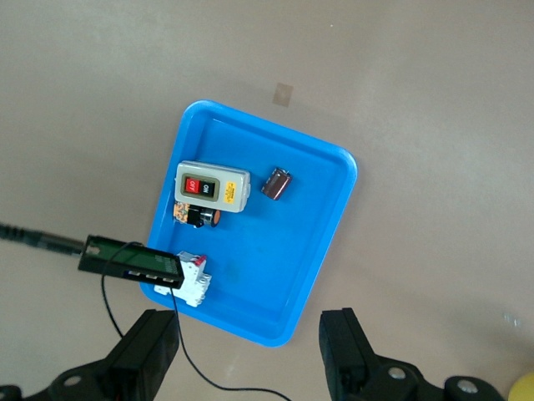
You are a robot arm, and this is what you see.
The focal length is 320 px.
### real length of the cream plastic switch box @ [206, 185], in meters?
0.106

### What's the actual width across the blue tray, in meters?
0.261

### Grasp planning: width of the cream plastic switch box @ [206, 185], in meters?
0.060

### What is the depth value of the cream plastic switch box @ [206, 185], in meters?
0.451

